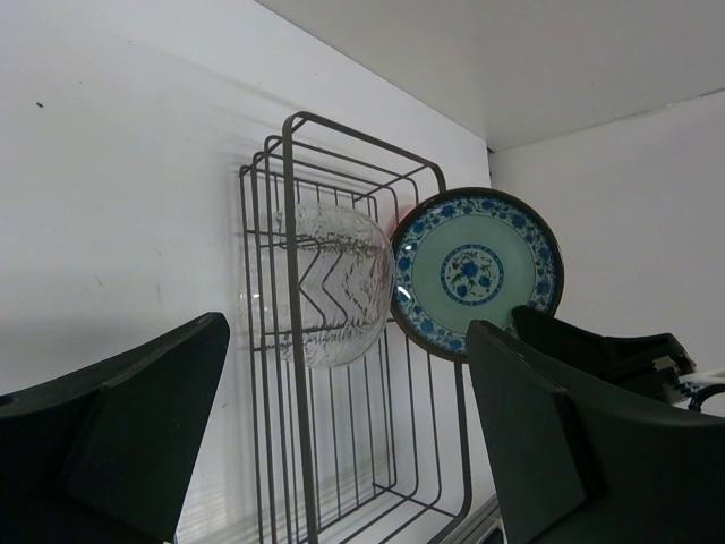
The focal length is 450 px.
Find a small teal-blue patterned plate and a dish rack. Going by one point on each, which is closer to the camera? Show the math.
Small teal-blue patterned plate: pixel (477, 255), depth ≈ 39.0 cm
Dish rack: pixel (360, 442), depth ≈ 53.1 cm
Comparison: 39.0 < 53.1
Answer: small teal-blue patterned plate
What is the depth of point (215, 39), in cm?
43.1
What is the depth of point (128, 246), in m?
0.346
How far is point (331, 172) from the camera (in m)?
0.537
